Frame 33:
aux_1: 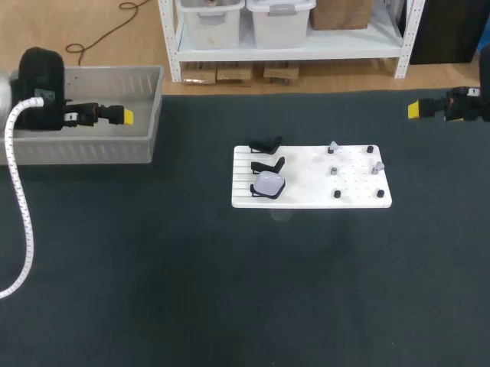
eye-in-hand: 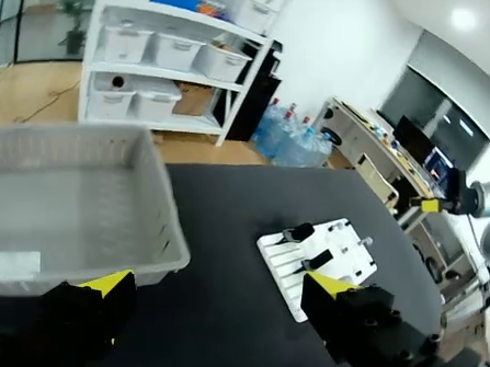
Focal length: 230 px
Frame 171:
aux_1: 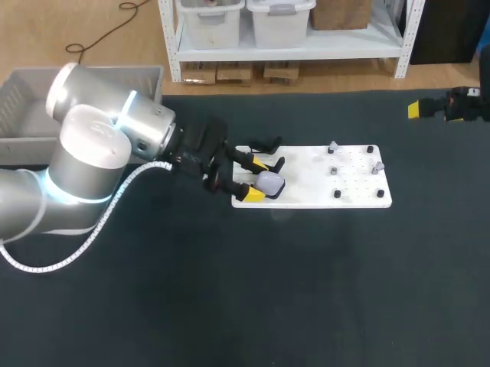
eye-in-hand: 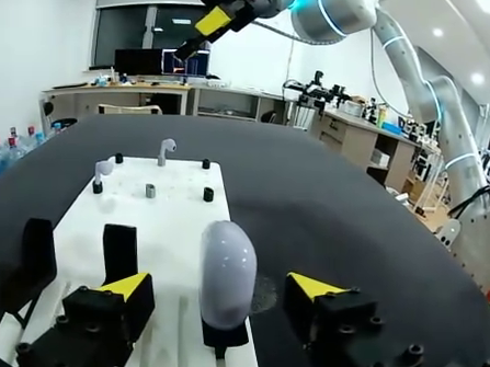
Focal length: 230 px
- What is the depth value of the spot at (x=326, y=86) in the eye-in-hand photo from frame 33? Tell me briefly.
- It's 2.48 m away.
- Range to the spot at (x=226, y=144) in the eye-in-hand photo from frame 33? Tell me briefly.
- It's roughly 2.05 m from the lens.
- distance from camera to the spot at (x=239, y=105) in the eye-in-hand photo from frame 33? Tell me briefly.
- I'd estimate 1.76 m.
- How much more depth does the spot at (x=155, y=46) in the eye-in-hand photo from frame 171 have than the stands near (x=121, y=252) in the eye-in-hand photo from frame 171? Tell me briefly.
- About 2.19 m.
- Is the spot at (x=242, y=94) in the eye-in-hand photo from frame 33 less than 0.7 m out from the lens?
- no
